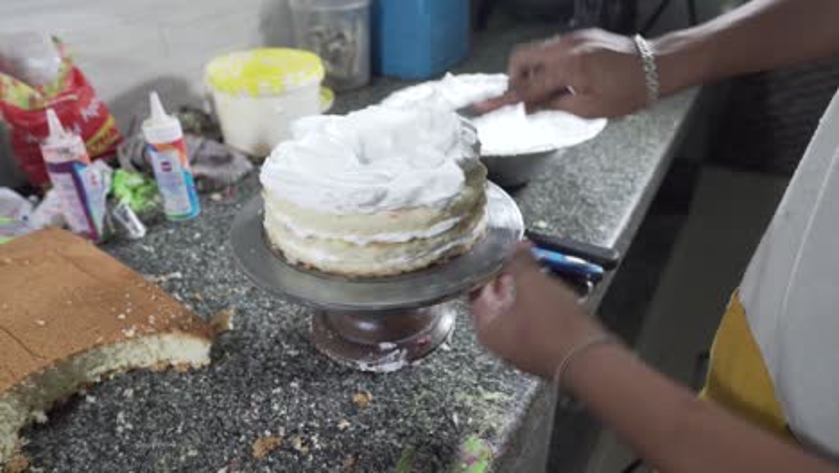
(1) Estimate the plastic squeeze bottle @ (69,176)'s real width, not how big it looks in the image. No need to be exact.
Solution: 4 centimetres.
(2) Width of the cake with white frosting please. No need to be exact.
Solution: 20 centimetres.
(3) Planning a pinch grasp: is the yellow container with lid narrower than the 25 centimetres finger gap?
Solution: Yes.
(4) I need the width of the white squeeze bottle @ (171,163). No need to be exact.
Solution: 4 centimetres.
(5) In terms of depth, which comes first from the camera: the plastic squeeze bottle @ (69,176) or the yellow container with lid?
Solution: The plastic squeeze bottle.
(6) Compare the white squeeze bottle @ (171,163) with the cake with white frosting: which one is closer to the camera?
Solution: The cake with white frosting.
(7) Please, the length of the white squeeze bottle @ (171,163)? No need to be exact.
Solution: 15 centimetres.
